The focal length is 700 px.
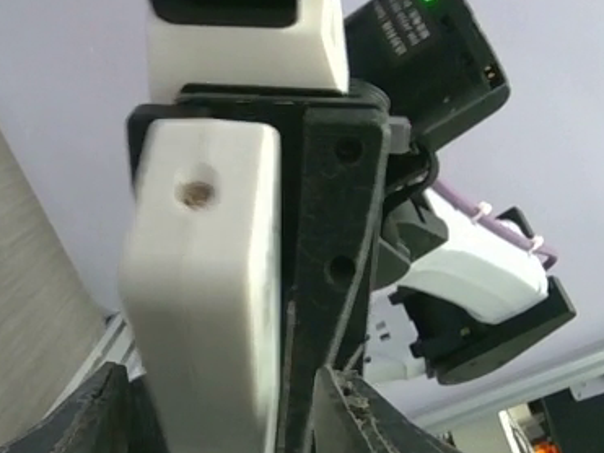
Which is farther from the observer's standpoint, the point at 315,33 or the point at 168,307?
the point at 315,33

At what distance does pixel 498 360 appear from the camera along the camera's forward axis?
0.563 m

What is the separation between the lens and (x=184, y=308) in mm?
100

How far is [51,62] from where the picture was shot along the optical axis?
32.04 inches

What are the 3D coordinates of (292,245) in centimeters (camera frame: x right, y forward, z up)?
(-0.3, 19.3, -0.5)

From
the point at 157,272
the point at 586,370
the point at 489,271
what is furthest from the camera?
the point at 586,370

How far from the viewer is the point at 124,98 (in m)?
0.828

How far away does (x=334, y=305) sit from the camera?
188 mm

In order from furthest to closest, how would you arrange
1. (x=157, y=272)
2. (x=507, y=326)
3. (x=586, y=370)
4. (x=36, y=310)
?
1. (x=586, y=370)
2. (x=36, y=310)
3. (x=507, y=326)
4. (x=157, y=272)

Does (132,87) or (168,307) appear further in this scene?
(132,87)

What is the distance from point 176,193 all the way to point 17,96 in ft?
2.616

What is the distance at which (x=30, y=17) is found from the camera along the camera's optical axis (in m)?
0.803

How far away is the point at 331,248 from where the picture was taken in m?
0.189

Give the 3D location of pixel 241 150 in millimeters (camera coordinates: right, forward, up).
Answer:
(-9, 108, 11)

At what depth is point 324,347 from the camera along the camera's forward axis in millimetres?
186

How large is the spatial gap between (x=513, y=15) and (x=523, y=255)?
0.408 meters

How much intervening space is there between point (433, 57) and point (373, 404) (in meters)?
0.184

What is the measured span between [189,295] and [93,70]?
2.556ft

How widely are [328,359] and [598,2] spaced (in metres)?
0.763

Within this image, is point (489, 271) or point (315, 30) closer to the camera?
point (315, 30)

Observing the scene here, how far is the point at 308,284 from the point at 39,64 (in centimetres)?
72.7

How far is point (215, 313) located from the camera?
4.00 inches

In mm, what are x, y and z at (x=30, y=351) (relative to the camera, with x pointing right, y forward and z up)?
(-265, 656, -121)
